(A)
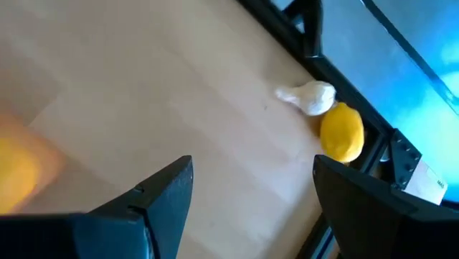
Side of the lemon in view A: right.
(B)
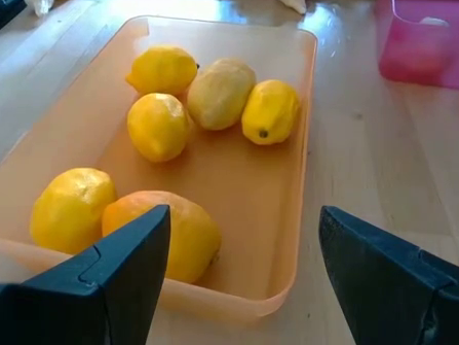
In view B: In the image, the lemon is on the left.
